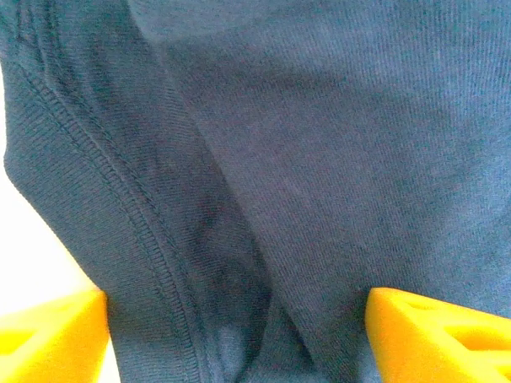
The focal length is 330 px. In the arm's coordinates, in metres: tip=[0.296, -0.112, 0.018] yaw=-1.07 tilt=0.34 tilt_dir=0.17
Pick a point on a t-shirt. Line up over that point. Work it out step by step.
T-shirt: at (250, 153)
Going straight down, the gripper lands at: (238, 303)
Offset right in the image ≈ 0.003 m
Offset up in the image ≈ 0.043 m
Image right, in the arm's axes = (cos(yaw), sin(yaw)) = (cos(-1.07), sin(-1.07)) = (0.480, -0.877)
Image up, in the arm's axes = (-sin(yaw), cos(yaw)) = (0.877, 0.480)
Move = offset right * image right + offset up * image up = 0.003 * (0.480, -0.877) + 0.043 * (0.877, 0.480) = (0.039, 0.018) m
New position = tip + move = (0.296, -0.112) + (0.039, 0.018) = (0.335, -0.094) m
Length of the move = sqrt(0.039^2 + 0.018^2) = 0.043 m
Lined up before moving (within 0.02 m)? 0.043 >= 0.02, so no
